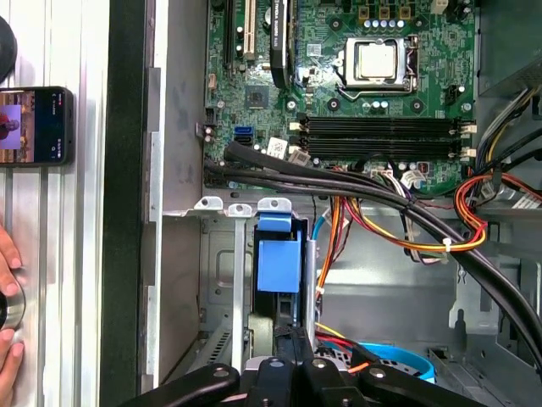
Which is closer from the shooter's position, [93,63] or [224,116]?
[224,116]

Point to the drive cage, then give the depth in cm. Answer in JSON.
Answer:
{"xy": [223, 271], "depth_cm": 32.9}

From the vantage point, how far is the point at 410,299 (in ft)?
1.049

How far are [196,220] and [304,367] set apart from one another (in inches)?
8.92

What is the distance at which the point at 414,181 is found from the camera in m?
0.293

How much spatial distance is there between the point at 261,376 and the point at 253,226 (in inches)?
3.54

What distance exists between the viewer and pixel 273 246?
17.1cm

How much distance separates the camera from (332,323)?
32.3cm

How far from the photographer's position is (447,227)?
9.11 inches

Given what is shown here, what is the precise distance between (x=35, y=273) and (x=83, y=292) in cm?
5.7

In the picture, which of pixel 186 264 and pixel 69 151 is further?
pixel 69 151

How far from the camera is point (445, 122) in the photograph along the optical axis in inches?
11.66

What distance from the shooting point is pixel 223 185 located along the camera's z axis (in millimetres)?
315

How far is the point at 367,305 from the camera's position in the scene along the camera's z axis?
0.322m

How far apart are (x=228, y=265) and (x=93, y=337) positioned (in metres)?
0.164

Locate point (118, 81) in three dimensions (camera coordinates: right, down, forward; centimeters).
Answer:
(-7.4, -6.1, 16.0)

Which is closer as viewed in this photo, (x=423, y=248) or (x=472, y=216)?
(x=423, y=248)

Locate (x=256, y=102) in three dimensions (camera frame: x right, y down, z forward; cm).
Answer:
(-1.4, -9.9, 31.4)
